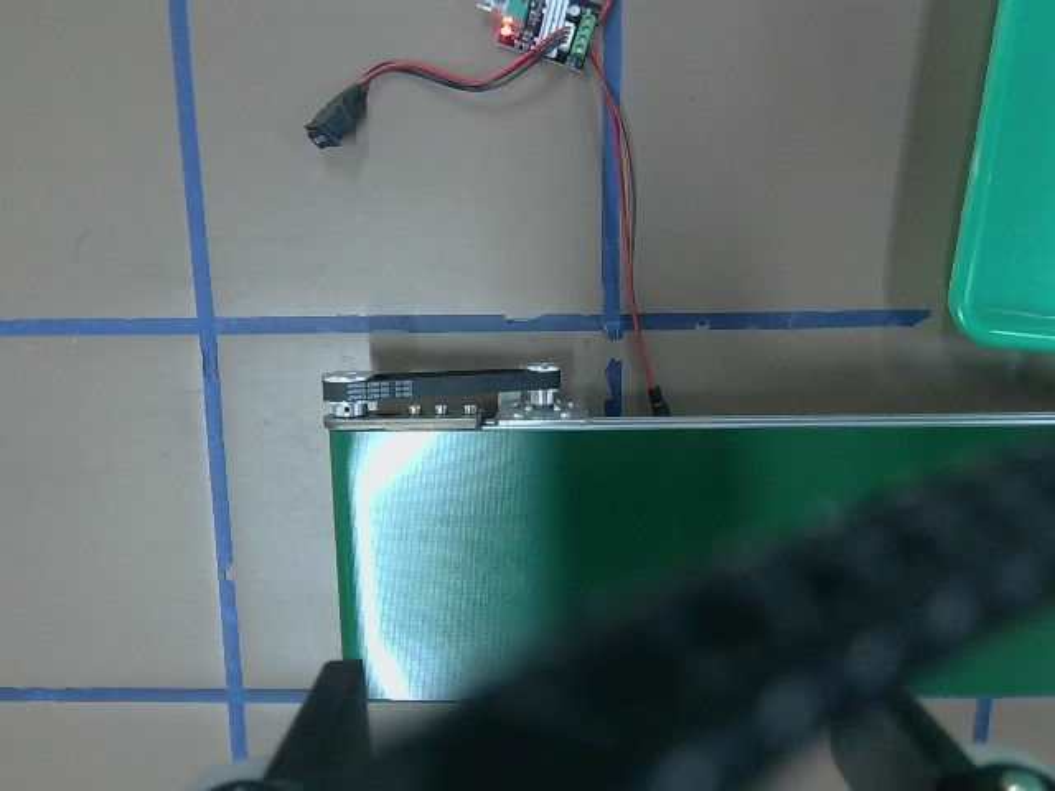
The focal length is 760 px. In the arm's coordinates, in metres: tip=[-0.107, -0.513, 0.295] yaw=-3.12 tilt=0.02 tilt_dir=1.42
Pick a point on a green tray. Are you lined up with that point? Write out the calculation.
Green tray: at (1001, 289)
Going straight down, the gripper lands at: (561, 452)
Offset right in the picture: about 0.256 m
Offset up in the picture: about 0.077 m
Picture right, in the arm's axes = (cos(yaw), sin(yaw)) = (cos(-3.12), sin(-3.12)) = (-1.000, -0.022)
Picture up, in the arm's axes = (-sin(yaw), cos(yaw)) = (0.022, -1.000)
Move = offset right * picture right + offset up * picture up = 0.256 * (-1.000, -0.022) + 0.077 * (0.022, -1.000) = (-0.254, -0.083) m
Goal = tip + move = (-0.107, -0.513) + (-0.254, -0.083) = (-0.361, -0.596) m
Distance to move = sqrt((-0.254)^2 + (-0.083)^2) = 0.267 m
Lined up (within 0.02 m)? 0.267 >= 0.02, so no
